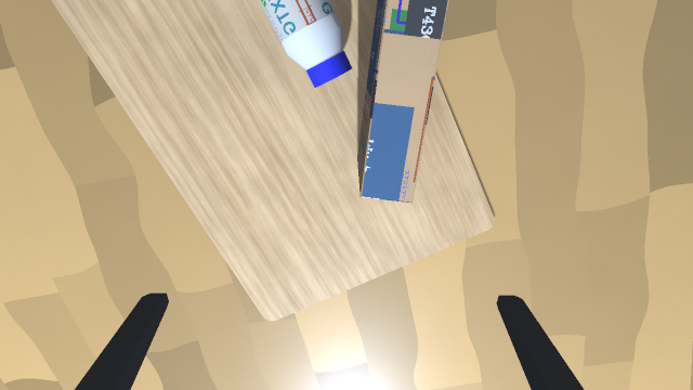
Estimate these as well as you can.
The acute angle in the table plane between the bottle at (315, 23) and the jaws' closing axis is 62 degrees.
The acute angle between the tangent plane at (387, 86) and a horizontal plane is 0 degrees.
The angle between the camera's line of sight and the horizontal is 70 degrees.
